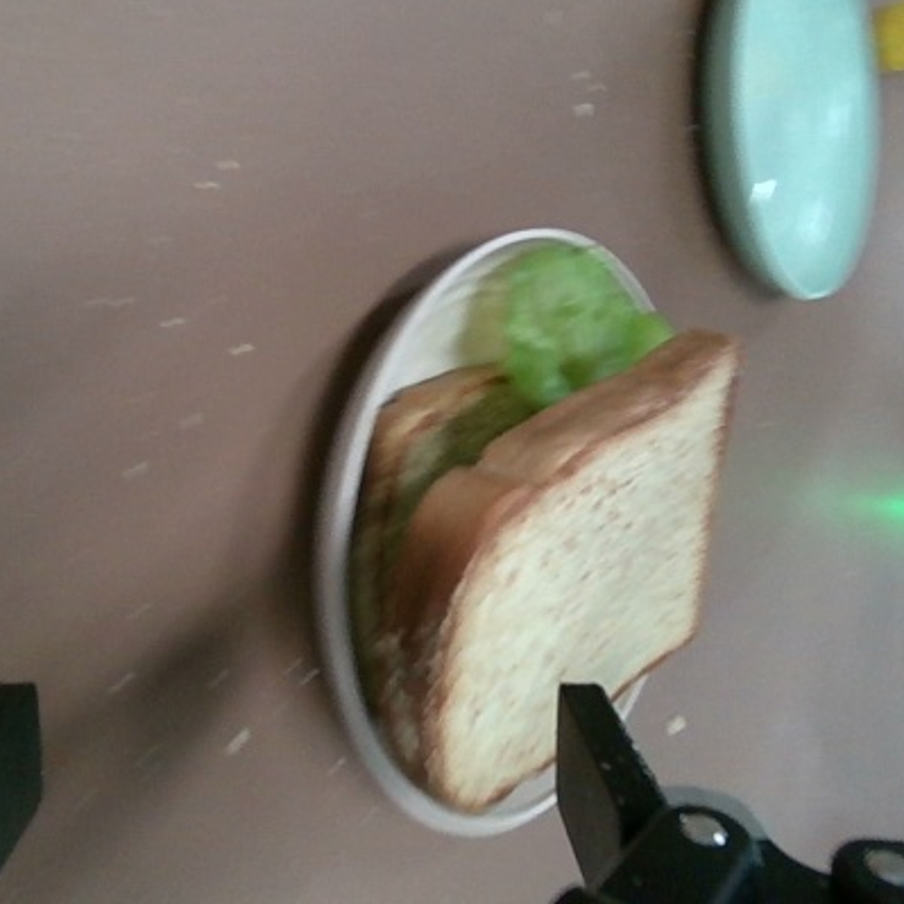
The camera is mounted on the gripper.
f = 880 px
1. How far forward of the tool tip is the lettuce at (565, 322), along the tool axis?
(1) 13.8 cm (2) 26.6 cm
(1)
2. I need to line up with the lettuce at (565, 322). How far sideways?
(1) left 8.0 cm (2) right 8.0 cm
(2)
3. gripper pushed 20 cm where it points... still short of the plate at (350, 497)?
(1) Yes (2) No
(2)
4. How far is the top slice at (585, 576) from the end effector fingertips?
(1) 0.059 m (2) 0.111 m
(2)
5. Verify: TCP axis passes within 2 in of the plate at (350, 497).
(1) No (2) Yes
(2)
